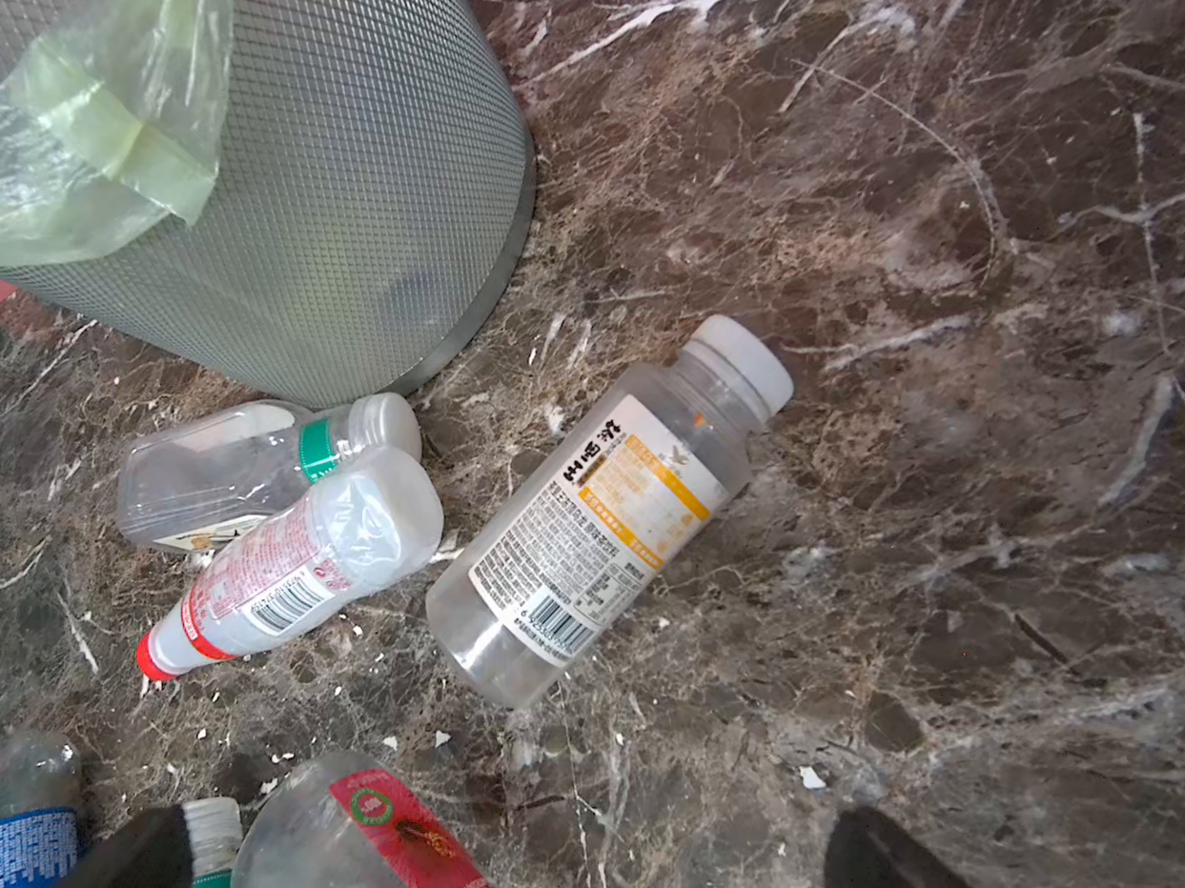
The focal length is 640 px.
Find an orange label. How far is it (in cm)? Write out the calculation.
Pixel: (594, 531)
Edges: (504, 621), (679, 435)
Span in the image = √((679 - 504)² + (621 - 435)²) = 255 px
True span ≈ 8.4 cm
Distance from the camera = focal length · true span / span in the image = 640 · 8.4 / 255 = 21.1 cm
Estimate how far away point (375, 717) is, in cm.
30.7
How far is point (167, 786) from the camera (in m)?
0.36
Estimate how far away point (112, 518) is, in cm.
46.0
